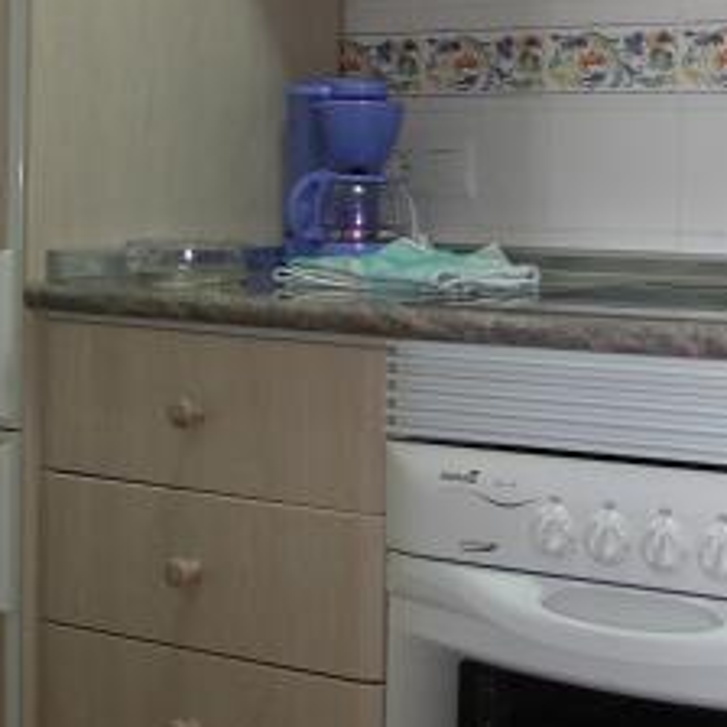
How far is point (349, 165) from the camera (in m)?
2.701
